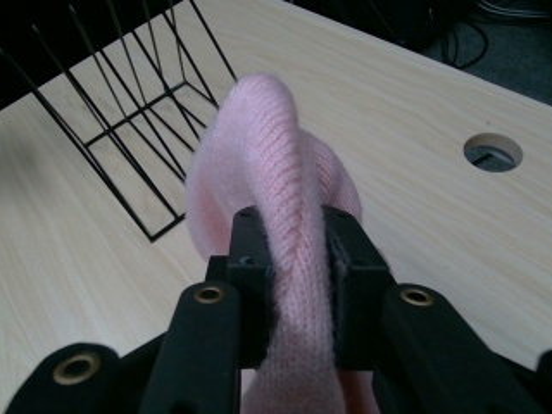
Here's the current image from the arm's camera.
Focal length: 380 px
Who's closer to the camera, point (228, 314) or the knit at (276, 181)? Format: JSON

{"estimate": "point (228, 314)"}

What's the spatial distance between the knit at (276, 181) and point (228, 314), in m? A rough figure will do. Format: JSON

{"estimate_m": 0.04}

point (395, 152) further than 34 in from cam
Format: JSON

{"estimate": false}

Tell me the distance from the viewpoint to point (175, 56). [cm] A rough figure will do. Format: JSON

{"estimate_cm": 55}

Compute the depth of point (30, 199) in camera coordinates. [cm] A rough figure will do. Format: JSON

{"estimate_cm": 42}

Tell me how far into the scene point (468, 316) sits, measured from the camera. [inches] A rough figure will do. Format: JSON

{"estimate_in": 11}

